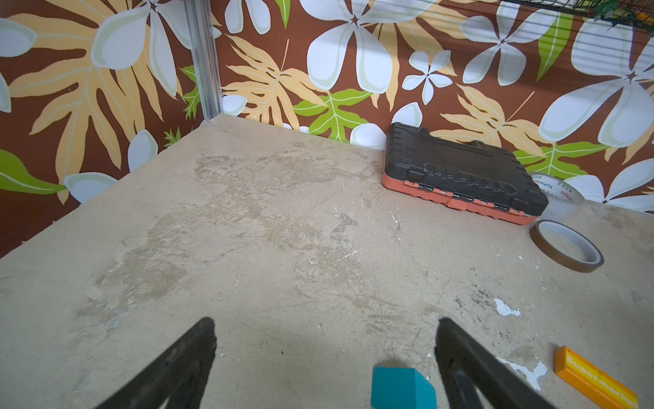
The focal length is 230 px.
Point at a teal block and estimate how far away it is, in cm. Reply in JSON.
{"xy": [401, 388], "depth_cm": 19.1}
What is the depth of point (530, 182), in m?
0.407
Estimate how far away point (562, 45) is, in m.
0.405
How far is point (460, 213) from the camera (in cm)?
40.8
